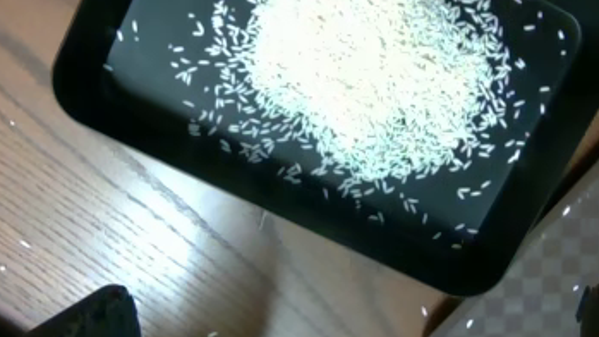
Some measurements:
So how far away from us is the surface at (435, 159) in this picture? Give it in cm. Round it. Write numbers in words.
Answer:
Thirty-four centimetres.
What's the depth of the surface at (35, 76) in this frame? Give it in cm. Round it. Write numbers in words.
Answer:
Thirty-four centimetres.
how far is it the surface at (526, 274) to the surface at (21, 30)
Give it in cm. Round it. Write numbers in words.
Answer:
Thirty-four centimetres.
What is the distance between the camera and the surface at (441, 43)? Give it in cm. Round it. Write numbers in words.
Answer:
Thirty-two centimetres.
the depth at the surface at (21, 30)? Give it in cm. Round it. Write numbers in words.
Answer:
Thirty-four centimetres.
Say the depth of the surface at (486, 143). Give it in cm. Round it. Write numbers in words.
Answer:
Thirty-three centimetres.
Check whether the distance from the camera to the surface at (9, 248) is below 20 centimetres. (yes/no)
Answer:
No.
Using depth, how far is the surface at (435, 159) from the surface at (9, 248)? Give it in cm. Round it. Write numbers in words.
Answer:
Twenty-seven centimetres.
